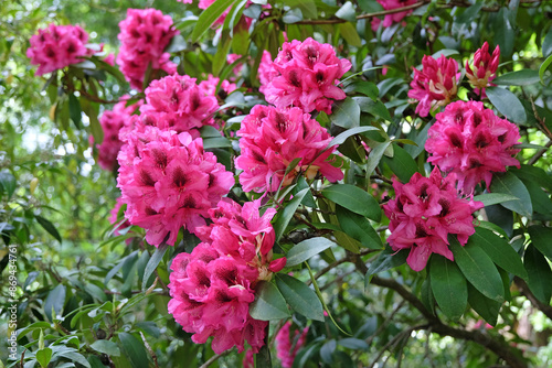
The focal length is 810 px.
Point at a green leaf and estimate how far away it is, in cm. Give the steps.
Location: (448, 287)
Edge pixels: (437, 255), (458, 317)
Size in pixels = sqrt((458 - 437)**2 + (317 - 255)**2) = 65 px
True size ~ 9.5 cm
Distance from the camera = focal length * true size / size in pixels = 810 * 9.5 / 65 = 118.4 cm
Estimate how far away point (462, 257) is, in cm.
116.4
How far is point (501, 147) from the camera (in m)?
1.286
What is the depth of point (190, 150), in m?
1.195
